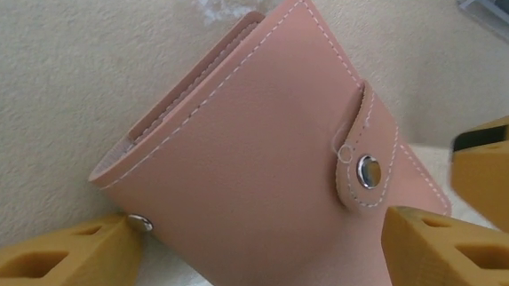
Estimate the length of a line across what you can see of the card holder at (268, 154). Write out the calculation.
Actual size ~ 7.3 cm
Edges: (206, 278), (382, 104)
Size in the image = sqrt((382 - 206)**2 + (278 - 104)**2) = 247 px
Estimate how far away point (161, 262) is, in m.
0.10
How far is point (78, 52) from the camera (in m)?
0.09
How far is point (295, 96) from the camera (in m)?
0.09
